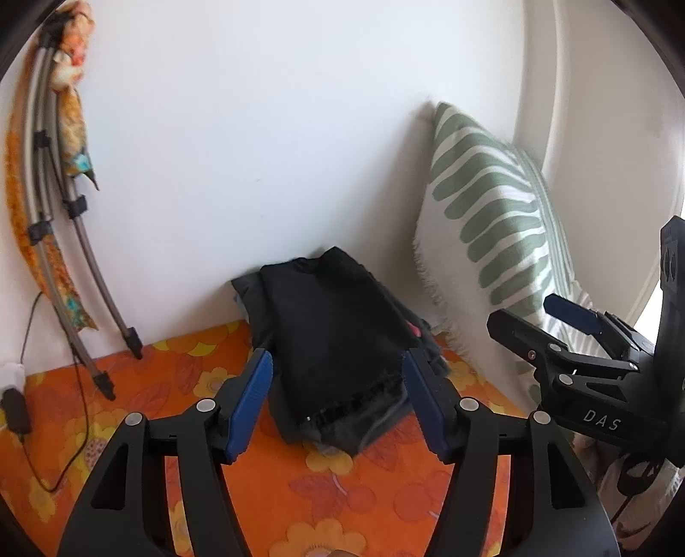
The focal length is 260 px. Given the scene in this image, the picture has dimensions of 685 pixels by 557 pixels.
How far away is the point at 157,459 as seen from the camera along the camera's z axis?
0.055 metres

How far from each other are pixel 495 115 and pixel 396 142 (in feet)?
1.253

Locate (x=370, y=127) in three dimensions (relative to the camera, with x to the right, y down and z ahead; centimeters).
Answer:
(5.0, -23.4, 35.0)

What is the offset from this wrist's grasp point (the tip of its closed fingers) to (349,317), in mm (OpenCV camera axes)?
(14, 7, 178)

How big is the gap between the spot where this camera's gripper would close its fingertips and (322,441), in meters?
0.158

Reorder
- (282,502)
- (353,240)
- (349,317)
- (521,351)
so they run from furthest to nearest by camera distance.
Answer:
(353,240), (349,317), (282,502), (521,351)

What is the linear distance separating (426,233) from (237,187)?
31.6 centimetres

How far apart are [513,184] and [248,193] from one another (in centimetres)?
44.1

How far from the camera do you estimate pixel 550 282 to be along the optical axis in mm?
460

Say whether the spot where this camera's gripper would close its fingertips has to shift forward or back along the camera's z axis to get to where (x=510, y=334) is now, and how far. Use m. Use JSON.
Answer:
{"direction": "forward", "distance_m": 0.025}

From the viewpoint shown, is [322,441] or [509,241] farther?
[509,241]

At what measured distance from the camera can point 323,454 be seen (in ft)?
0.790

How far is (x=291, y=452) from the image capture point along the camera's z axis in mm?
238

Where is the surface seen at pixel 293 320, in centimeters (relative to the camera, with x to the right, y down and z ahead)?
(-4.8, 4.3, 29.1)

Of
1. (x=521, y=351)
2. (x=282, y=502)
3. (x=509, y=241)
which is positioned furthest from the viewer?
(x=509, y=241)

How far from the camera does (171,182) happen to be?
244 mm

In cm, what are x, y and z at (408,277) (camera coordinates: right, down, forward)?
(16.1, -1.0, 58.7)

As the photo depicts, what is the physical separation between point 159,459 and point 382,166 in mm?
444

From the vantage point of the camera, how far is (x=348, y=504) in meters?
0.193

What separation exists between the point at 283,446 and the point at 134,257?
28.3 cm

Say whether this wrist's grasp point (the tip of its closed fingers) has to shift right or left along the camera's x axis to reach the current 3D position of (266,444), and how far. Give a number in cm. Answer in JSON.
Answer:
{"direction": "left", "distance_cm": 7.7}

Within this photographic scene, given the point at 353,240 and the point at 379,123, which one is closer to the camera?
the point at 379,123

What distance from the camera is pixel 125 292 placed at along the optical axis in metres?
0.266

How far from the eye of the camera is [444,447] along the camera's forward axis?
0.208ft

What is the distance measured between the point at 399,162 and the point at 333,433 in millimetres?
415

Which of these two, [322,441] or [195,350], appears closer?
[322,441]

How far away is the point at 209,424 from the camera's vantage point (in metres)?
0.067
